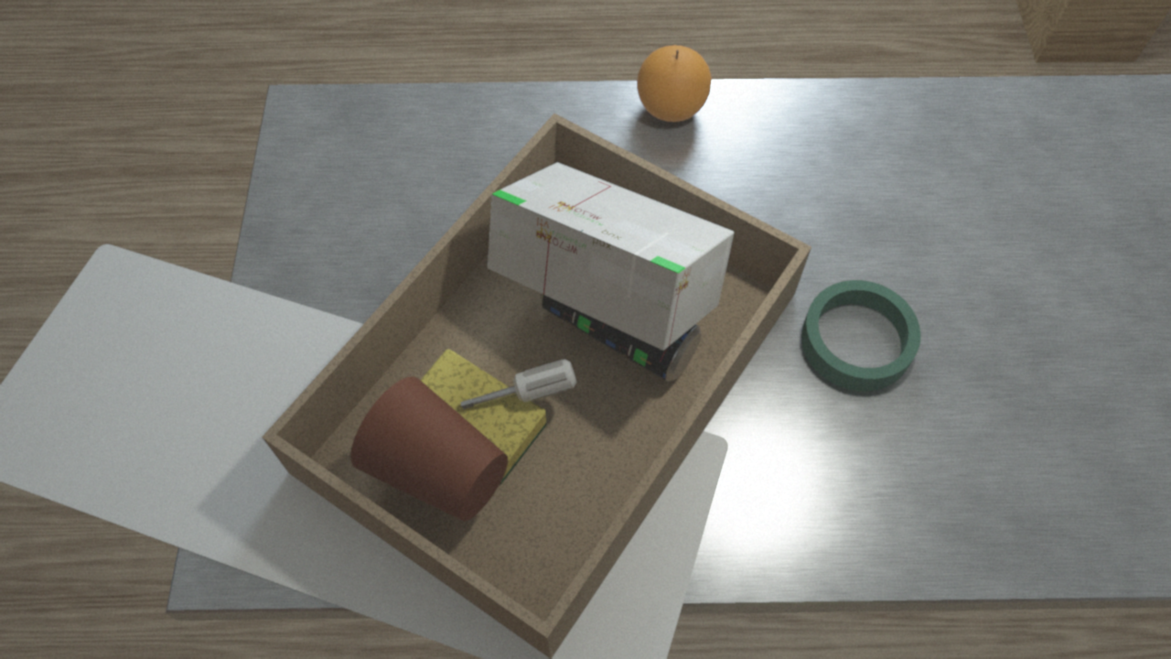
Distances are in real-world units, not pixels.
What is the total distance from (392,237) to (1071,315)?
615mm

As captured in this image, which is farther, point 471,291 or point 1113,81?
point 1113,81

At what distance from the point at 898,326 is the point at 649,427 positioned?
0.24 m

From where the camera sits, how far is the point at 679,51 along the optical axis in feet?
3.05

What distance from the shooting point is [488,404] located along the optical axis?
78.6 centimetres

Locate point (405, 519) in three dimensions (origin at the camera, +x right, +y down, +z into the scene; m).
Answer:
(-0.142, 0.150, 0.769)

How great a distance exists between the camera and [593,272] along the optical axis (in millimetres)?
736

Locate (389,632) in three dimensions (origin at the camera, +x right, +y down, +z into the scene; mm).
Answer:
(-314, 485, 1560)

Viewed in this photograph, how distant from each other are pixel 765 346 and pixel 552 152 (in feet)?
0.86

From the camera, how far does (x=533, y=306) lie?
0.86 metres

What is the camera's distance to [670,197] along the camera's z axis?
2.817 ft

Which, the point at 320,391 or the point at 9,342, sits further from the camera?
the point at 9,342

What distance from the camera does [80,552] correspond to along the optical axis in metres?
1.62

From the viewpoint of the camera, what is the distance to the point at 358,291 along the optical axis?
0.88 meters

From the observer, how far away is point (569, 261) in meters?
0.74

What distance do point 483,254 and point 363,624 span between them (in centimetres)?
91.0

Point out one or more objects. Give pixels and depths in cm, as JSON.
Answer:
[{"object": "cup", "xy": [428, 450], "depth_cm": 69.6}, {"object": "box", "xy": [608, 253], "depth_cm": 71.9}]

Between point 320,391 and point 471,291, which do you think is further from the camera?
point 471,291
